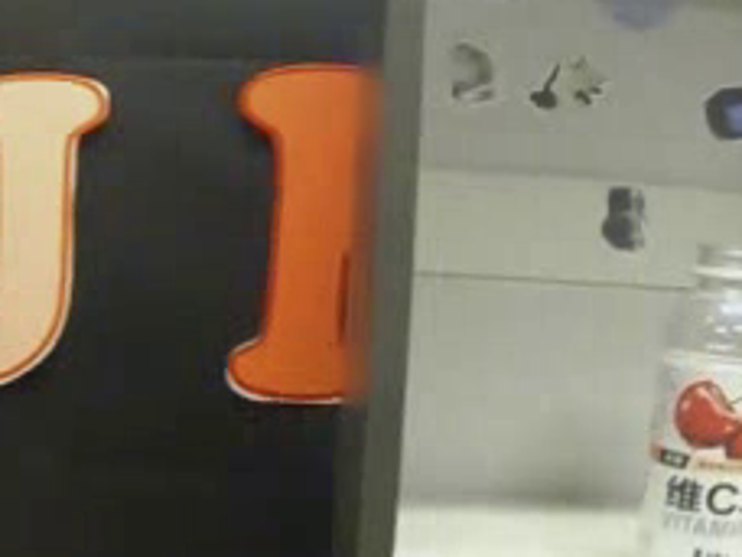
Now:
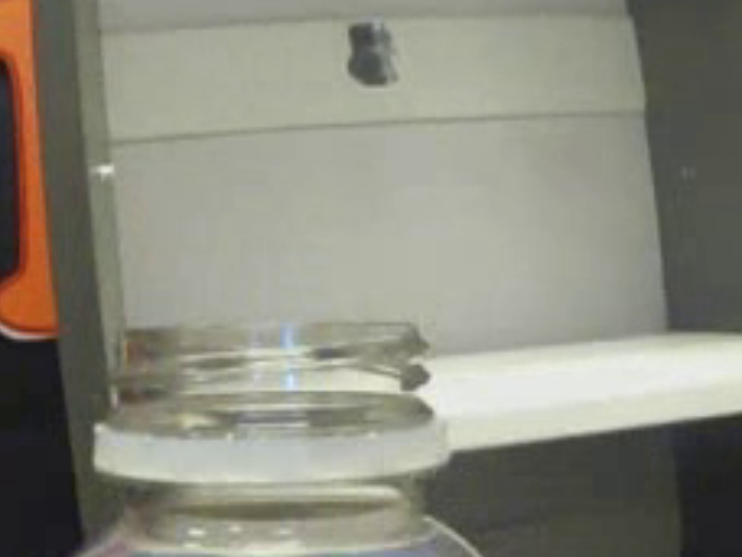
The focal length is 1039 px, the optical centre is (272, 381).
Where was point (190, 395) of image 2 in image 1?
moved
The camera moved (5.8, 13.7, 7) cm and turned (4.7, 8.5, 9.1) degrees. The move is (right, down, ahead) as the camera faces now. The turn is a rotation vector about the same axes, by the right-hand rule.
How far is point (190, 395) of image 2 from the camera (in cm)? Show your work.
Match in image 1: it moved, so can't triangulate
Estimated depth ~ 11.5 cm
